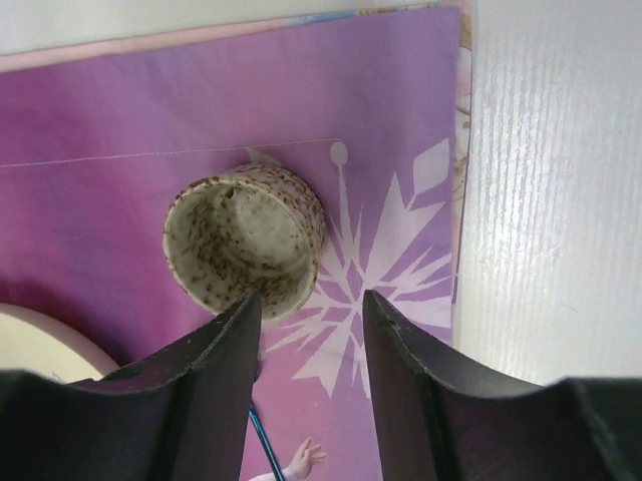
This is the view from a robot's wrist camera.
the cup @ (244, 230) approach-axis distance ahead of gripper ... 0.056 m.
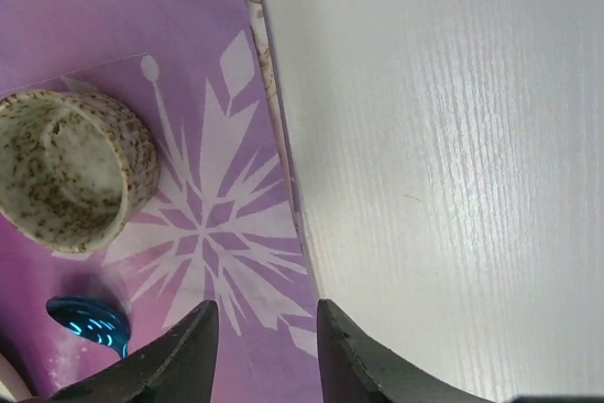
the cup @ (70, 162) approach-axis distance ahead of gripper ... 0.093 m.
